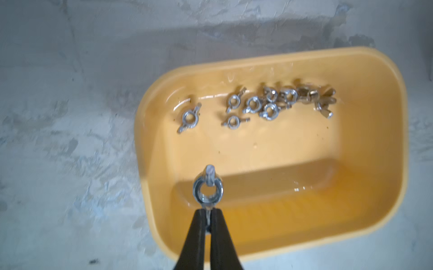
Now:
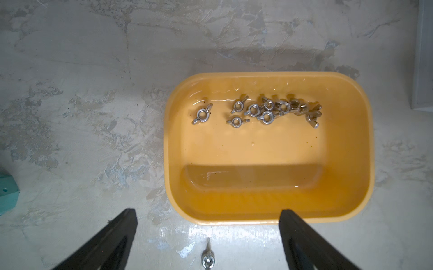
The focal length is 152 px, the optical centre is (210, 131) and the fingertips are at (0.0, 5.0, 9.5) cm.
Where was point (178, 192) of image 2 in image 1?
[170, 219]
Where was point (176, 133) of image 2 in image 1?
[158, 147]
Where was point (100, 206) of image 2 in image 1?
[76, 247]
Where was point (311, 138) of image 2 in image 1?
[322, 130]
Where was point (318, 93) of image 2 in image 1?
[333, 74]
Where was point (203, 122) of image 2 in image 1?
[192, 127]
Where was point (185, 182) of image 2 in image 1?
[178, 203]
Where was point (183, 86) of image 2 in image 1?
[158, 87]
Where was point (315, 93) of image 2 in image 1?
[328, 75]
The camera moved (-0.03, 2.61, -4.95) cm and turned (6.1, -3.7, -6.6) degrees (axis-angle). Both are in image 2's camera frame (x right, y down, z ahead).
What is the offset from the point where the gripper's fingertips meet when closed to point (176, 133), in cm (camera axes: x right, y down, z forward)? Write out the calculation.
Match in image 1: (158, 147)
Lens distortion: small
With the camera's turn undone = (158, 147) rotated by (-6.1, 3.7, 6.6) degrees = (166, 158)
Parallax in y = 158 - 133 = 25 px
Pixels from centre = 158 - 131 = 27 px
Depth = (focal length × move down - pixels from centre × move ahead) / parallax = (152 × 2.61 - 27 × (-4.95)) / 25 = (396.72 - (-133.65)) / 25 = 530.37 / 25 = 21.2 cm
Right of the camera = (x - centre x) × depth / focal length = (176 - 210) × 21.2 / 152 = -4.7 cm
Down from the camera = (y - centre y) × depth / focal length = (133 - 131) × 21.2 / 152 = 0.3 cm
From the fingertips = (right, down, depth) - fingertips = (-4.7, 0.3, 21.2) - (0.0, 5.0, 9.5) = (-4.7, -4.7, 11.7) cm
Between the fingers? no
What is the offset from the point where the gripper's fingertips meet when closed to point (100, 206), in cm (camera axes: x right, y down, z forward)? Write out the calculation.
Match in image 1: (76, 247)
Lens distortion: small
With the camera's turn undone = (76, 247) rotated by (-6.1, 3.7, 6.6) degrees = (69, 250)
Parallax in y = 250 - 206 = 44 px
Pixels from centre = 250 - 131 = 119 px
Depth = (focal length × move down - pixels from centre × move ahead) / parallax = (152 × 2.61 - 119 × (-4.95)) / 44 = (396.72 - (-589.05)) / 44 = 985.77 / 44 = 22.4 cm
Right of the camera ≈ -16.2 cm
Down from the camera ≈ 10.4 cm
From the fingertips = (right, down, depth) - fingertips = (-16.2, 10.4, 22.4) - (0.0, 5.0, 9.5) = (-16.2, 5.4, 12.9) cm
Between the fingers? no
